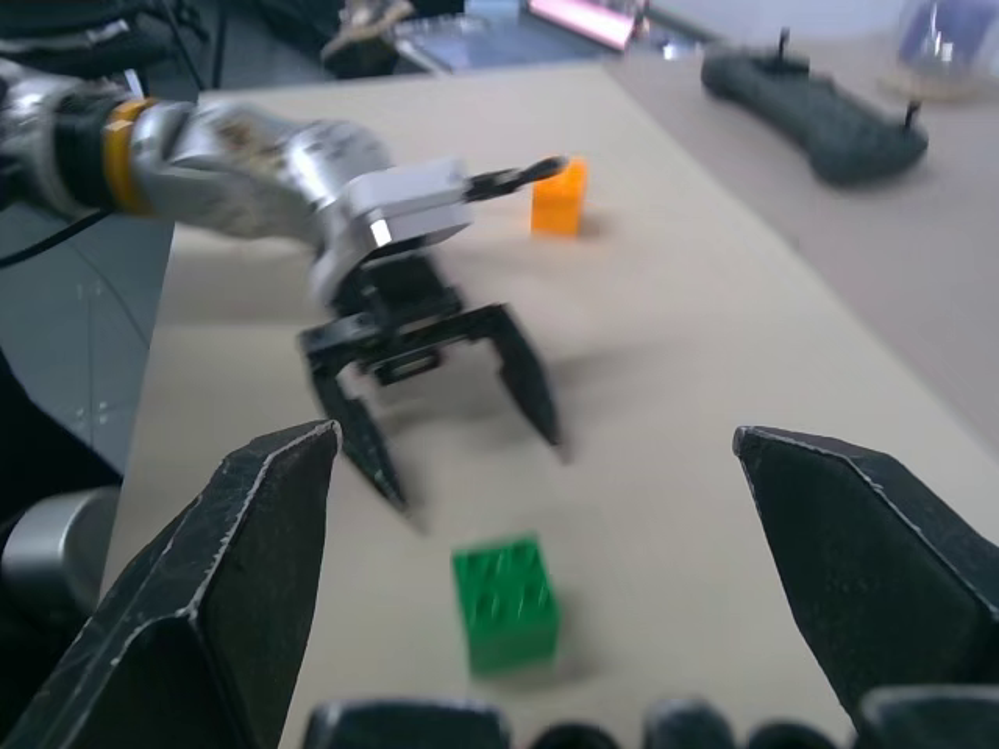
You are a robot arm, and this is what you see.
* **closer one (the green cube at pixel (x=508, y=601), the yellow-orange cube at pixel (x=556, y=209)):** the green cube
